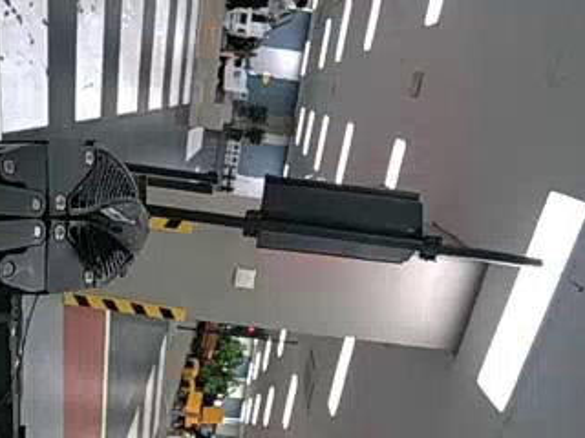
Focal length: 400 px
Taking depth into account, what's the distance between pixel (459, 400) and pixel (406, 108)? Answer in m. Round it.
2.8m

Is pixel (459, 400) out past 1.6m from the camera? Answer yes or no.
yes

I'm trying to figure out if pixel (520, 185) or pixel (406, 108) is closer to the camera. Which?
pixel (520, 185)

distance from camera to pixel (339, 225)? Answer in m. Round it.
1.7m

Between pixel (192, 35) and pixel (505, 219), which is at greater depth?
pixel (192, 35)

Give me the depth of pixel (373, 325). Answer in m. Round it.
2.6m

Any idea how far pixel (192, 35) is from pixel (373, 325)? Answer in m. Round it.
4.7m

